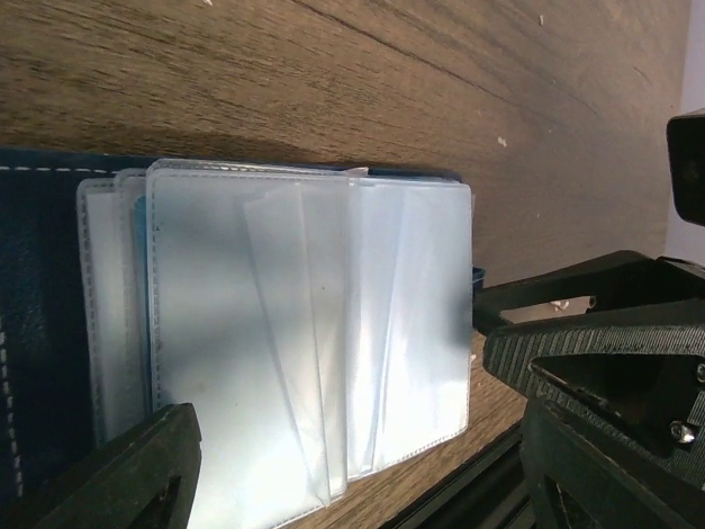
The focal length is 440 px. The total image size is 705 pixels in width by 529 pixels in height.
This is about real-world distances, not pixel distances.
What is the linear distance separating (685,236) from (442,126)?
56.5 cm

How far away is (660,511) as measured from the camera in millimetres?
52

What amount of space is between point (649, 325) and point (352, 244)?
0.093 meters

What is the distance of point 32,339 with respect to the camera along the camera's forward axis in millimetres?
80

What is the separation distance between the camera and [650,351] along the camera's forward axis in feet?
0.427

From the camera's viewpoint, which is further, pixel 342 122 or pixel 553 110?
pixel 553 110

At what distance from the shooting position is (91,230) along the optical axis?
8.3cm

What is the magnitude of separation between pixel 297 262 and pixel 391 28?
91 millimetres

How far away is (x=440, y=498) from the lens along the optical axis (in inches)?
7.99

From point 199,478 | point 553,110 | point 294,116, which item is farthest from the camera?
point 553,110

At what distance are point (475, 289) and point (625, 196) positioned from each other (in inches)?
11.38

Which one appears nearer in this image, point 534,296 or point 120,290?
point 120,290

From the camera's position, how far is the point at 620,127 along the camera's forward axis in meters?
0.357

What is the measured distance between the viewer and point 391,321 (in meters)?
0.141

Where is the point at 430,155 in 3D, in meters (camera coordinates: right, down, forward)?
(0.030, -0.042, 0.171)

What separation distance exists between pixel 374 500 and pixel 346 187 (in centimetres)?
12.0

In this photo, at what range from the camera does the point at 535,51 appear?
0.230m

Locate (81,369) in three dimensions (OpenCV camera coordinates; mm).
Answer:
(-53, 21, 86)

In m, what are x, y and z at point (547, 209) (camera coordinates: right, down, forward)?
(0.116, -0.033, 0.261)

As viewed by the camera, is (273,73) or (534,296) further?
(534,296)

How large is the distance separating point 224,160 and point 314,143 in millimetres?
30

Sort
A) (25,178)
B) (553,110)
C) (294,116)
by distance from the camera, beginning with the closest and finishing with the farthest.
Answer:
(25,178)
(294,116)
(553,110)

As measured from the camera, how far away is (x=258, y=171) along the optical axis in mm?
102
